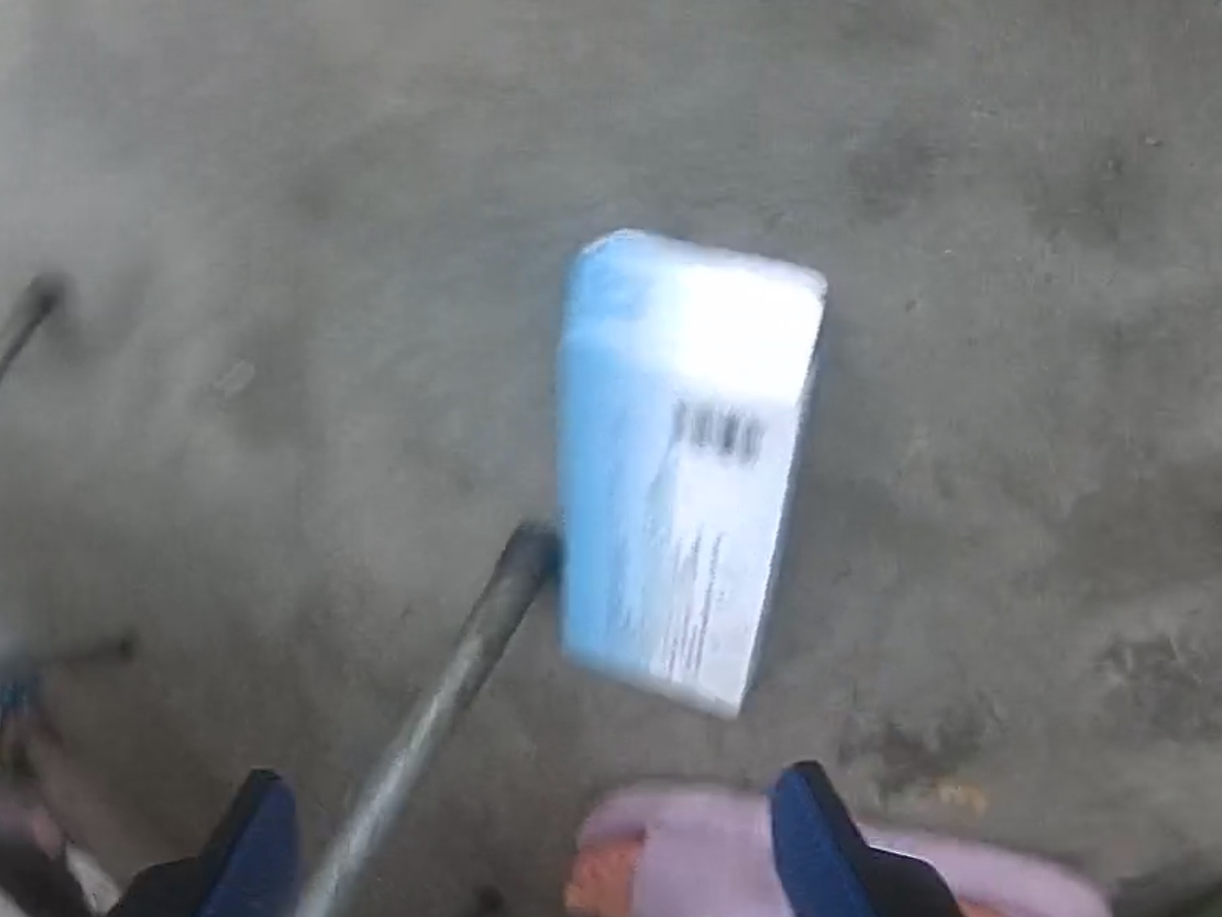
What's the actual width across the light blue carton @ (684,467)? A rough figure will do. Reply in plain English.
Answer: roughly 7 cm
what is distance of the light blue carton @ (684,467) to the camera
A rough figure will do. Reply in plain English.
Answer: Maybe 24 cm.
Compute the depth of the pink slipper @ (710,852) in camera coordinates. A rough figure will do. Reply in plain English.
Answer: The camera is 33 cm from the pink slipper @ (710,852).
